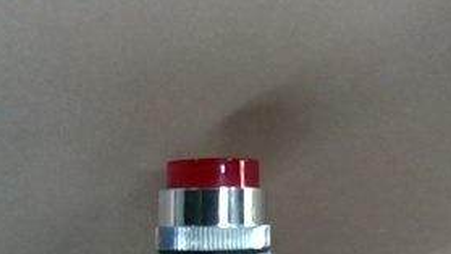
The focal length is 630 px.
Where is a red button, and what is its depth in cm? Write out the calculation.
Position in the image: (212, 172)
Endpoints: (167, 173), (257, 173)
Size in the image = 257 - 167 = 90 px
Actual size ≈ 2.1 cm
Depth = focal length × actual size / size in the image = 630 × 2.1 / 90 = 14.7 cm
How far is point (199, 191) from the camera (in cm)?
14.2
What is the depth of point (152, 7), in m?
0.163
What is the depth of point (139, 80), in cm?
16.7
